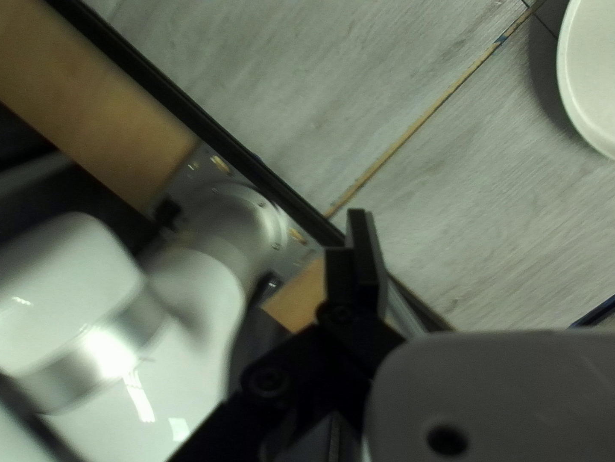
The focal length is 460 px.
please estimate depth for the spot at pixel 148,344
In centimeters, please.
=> 29.8
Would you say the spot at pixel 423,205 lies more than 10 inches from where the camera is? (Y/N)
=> Y
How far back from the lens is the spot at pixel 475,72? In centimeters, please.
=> 45.7
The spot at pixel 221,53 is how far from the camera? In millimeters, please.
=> 482
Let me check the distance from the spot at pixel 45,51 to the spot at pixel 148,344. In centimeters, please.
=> 38.5
